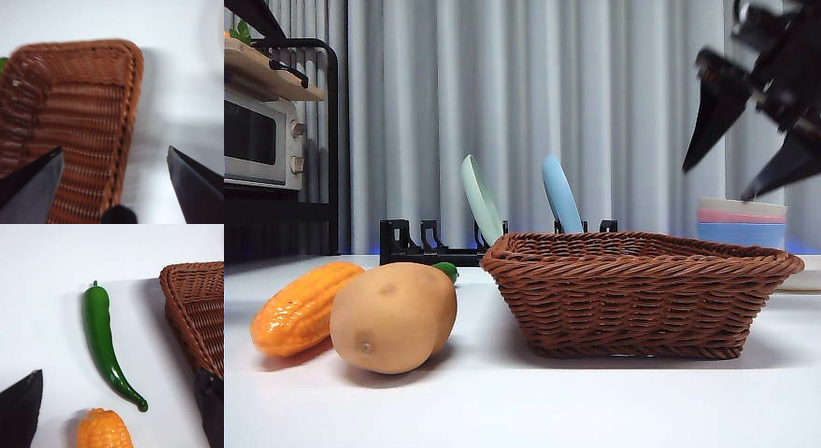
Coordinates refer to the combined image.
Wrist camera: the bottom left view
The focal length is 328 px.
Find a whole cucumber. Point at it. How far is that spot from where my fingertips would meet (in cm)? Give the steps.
Where the fingertips would meet: at (119, 380), depth ≈ 13.3 cm
Whole cucumber: at (105, 346), depth ≈ 37.9 cm
Forward = object depth - fingertip depth = 37.9 - 13.3 = 24.6 cm
Right of the fingertips ≈ -1.6 cm
Down from the fingertips ≈ 1.1 cm
Straight-line distance = √(forward² + right² + down²) = √(24.6² + (-1.6)² + 1.1²) = 24.7 cm
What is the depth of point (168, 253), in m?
0.552
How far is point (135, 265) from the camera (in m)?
0.504
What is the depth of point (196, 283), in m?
0.460
